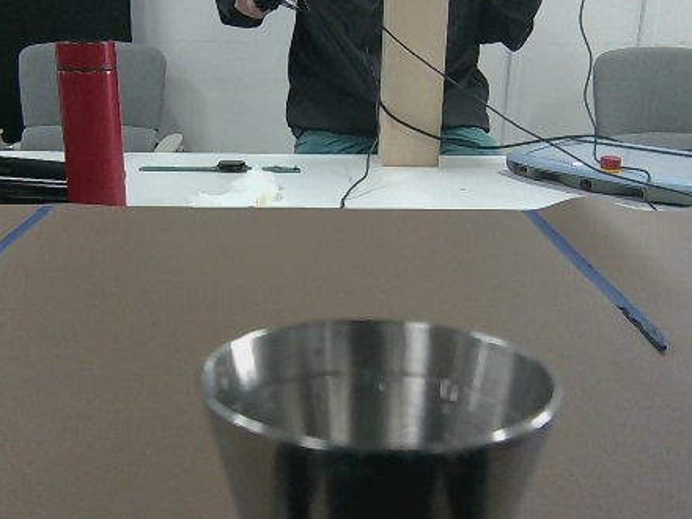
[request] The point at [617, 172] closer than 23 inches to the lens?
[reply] no
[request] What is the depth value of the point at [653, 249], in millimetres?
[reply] Roughly 535 millimetres.
